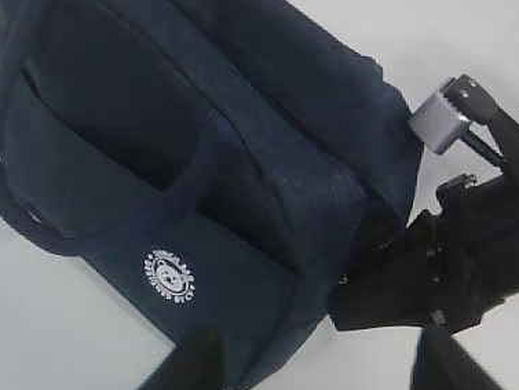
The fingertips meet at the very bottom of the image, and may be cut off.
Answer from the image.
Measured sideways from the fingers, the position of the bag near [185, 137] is 5.7 centimetres to the left.
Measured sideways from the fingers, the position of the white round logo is 7.4 centimetres to the left.
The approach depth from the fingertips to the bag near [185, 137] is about 19.0 centimetres.
